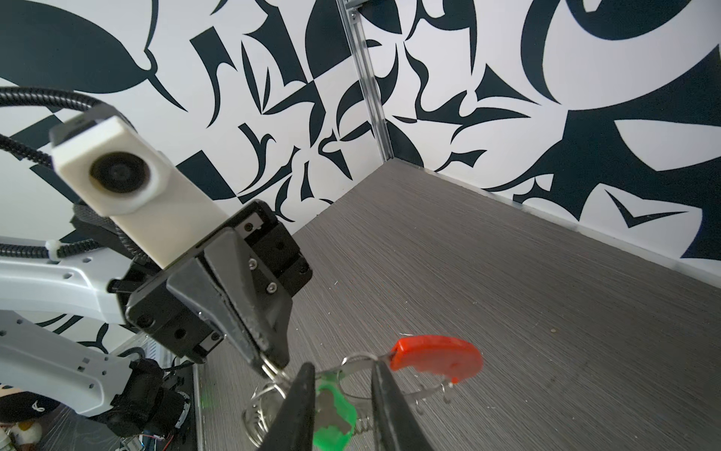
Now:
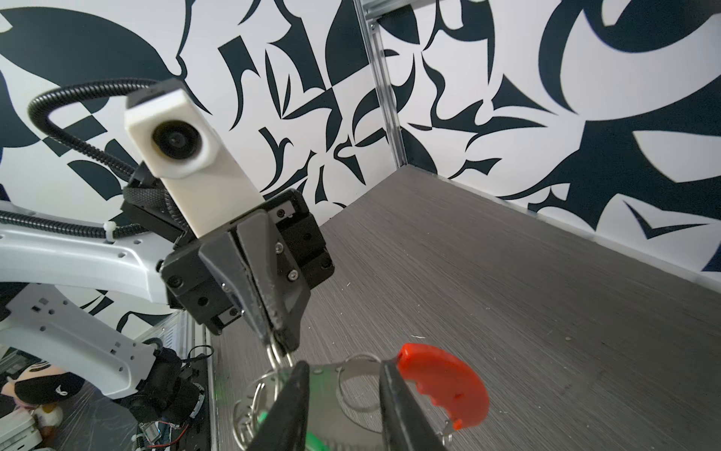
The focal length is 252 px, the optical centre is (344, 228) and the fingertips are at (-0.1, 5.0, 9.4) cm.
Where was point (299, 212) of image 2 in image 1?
[267, 223]
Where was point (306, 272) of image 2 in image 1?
[284, 281]
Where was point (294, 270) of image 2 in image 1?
[272, 283]
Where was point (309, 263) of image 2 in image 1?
[286, 271]
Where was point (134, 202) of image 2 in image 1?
[85, 220]
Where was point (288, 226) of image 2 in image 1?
[258, 238]
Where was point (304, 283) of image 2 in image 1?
[284, 293]
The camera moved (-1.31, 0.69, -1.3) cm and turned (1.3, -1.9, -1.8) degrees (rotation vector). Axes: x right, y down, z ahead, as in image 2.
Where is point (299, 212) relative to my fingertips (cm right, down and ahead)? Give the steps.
Same point in image 1: (267, 223)
Lens distortion: small
Without the rotation = (267, 223) rotated by (-1.3, 1.9, 1.8) degrees = (276, 226)
Disparity in x = 276 − 299 = -23 px
Pixels from centre = 276 − 344 = -68 px
Depth = (focal length × move right − pixels from centre × move ahead) / disparity = (252 × (-1.31) − (-68) × (-1.3)) / (-23) = (-330.12 − 88.4) / (-23) = -418.52 / (-23) = 18.2 cm
Right of the camera = (x − centre x) × depth / focal length = (299 − 344) × 18.2 / 252 = -3.2 cm
Down from the camera = (y − centre y) × depth / focal length = (212 − 228) × 18.2 / 252 = -1.2 cm
Offset = (right, down, depth) − fingertips = (-3.2, -1.2, 18.2) − (-0.1, 5.0, 9.4) = (-3.1, -6.2, 8.8) cm
Is that point where the fingertips would close? no
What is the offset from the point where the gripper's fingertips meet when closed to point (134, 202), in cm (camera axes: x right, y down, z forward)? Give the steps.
Same point in image 1: (85, 220)
Lens distortion: small
Without the rotation = (85, 220) rotated by (-1.3, 1.9, 1.8) degrees = (102, 218)
Disparity in x = 102 − 134 = -32 px
Pixels from centre = 102 − 344 = -242 px
Depth = (focal length × move right − pixels from centre × move ahead) / disparity = (252 × (-1.31) − (-242) × (-1.3)) / (-32) = (-330.12 − 314.6) / (-32) = -644.72 / (-32) = 20.1 cm
Right of the camera = (x − centre x) × depth / focal length = (134 − 344) × 20.1 / 252 = -16.8 cm
Down from the camera = (y − centre y) × depth / focal length = (202 − 228) × 20.1 / 252 = -2.1 cm
Offset = (right, down, depth) − fingertips = (-16.8, -2.1, 20.1) − (-0.1, 5.0, 9.4) = (-16.7, -7.1, 10.7) cm
Is that point where the fingertips would close? no
